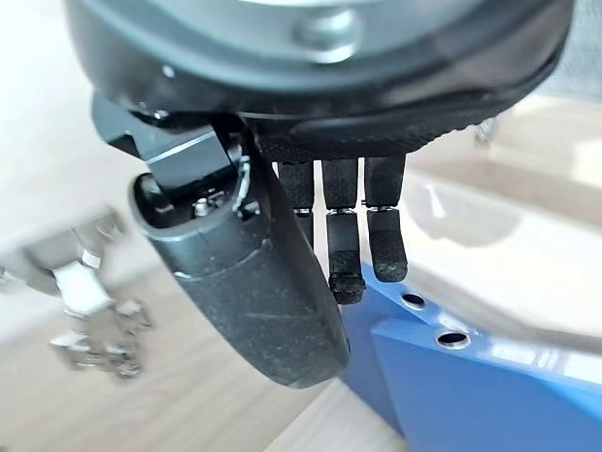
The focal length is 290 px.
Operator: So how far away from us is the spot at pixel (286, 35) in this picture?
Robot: 4.5 centimetres.
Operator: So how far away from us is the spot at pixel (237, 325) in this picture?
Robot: 6.7 centimetres.
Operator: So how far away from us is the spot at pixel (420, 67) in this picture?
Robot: 4.9 centimetres.
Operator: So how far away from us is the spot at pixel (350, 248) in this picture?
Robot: 14.8 centimetres.
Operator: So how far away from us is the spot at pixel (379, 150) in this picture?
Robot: 8.3 centimetres.
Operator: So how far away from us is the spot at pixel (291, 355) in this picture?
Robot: 7.6 centimetres.
